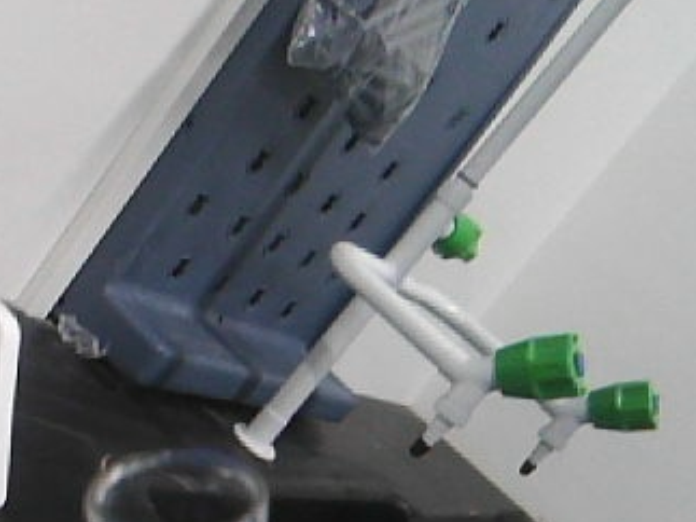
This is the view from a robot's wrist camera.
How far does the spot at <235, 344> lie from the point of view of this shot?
0.92m
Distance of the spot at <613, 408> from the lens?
0.80m
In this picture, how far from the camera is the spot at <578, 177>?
1.39m
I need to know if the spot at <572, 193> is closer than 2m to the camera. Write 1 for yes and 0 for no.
1
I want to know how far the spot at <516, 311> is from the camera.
1.43m
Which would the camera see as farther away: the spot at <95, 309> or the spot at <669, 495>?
the spot at <669, 495>
